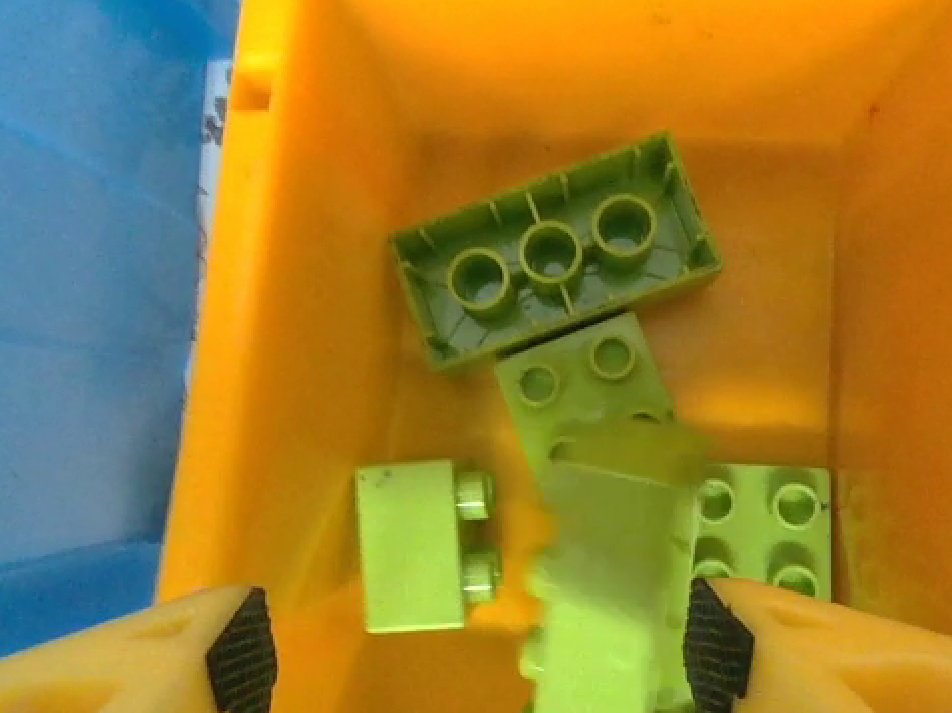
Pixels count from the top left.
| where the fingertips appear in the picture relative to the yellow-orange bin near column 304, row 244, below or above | below |
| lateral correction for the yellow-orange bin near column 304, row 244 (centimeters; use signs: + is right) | -2.8 |
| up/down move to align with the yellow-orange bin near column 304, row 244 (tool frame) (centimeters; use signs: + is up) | 2.9 |
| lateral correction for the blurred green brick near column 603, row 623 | right |
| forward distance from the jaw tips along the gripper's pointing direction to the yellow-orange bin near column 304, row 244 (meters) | 0.052 |
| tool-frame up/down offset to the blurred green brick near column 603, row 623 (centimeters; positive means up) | -2.8 |
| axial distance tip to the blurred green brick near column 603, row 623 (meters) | 0.026 |
